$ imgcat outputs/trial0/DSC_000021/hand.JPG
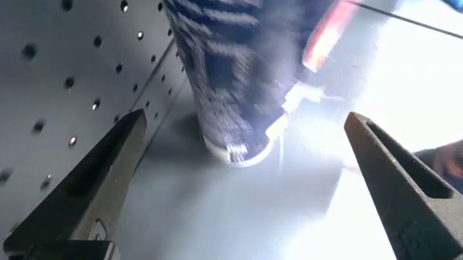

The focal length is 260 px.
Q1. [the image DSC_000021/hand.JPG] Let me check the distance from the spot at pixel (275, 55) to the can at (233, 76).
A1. 16 millimeters

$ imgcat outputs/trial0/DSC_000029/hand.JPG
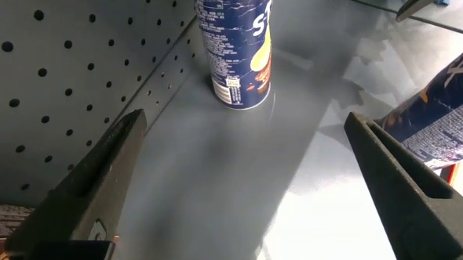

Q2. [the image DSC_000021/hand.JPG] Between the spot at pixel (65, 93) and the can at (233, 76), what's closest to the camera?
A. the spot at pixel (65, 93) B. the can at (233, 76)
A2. B

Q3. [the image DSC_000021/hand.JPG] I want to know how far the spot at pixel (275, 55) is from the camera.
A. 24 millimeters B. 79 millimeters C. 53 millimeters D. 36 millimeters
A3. B

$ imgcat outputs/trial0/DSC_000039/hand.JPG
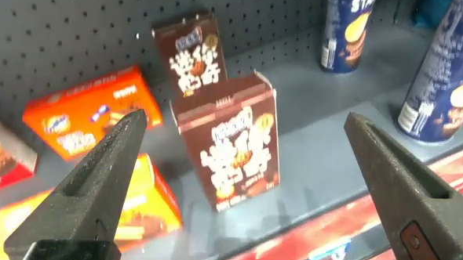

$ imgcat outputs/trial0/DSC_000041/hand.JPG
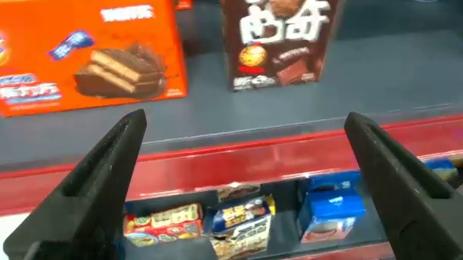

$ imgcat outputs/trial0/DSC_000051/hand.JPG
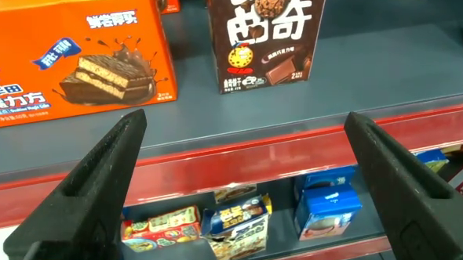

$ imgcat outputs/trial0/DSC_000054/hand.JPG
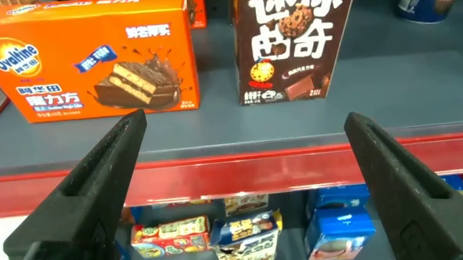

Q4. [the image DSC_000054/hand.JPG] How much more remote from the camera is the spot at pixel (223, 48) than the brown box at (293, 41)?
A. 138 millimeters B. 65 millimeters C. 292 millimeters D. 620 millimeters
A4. A

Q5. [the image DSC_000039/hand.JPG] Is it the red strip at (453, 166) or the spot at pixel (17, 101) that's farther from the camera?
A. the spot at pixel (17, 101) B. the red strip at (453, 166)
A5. A

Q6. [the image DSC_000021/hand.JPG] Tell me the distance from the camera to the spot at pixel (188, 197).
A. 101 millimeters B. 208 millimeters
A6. B

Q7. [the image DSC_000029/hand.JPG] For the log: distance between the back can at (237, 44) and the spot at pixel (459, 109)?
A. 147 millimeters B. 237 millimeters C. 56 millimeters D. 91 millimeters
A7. A

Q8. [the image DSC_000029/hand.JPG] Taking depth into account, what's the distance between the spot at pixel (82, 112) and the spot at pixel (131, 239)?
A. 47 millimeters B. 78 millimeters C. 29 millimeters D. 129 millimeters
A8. D

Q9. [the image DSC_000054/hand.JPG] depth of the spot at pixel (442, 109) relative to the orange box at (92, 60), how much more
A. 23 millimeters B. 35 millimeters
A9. B

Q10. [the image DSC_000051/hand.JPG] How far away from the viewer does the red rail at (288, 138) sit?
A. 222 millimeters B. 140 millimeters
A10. A

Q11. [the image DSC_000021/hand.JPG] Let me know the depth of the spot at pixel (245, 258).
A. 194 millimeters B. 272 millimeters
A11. A

